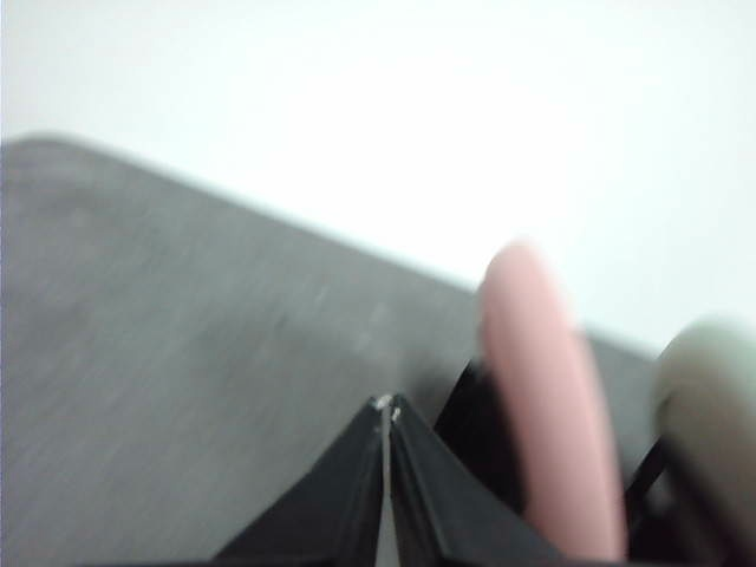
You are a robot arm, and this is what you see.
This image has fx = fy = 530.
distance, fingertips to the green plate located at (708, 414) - 27 cm
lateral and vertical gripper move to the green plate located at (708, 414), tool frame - right: 19 cm and down: 11 cm
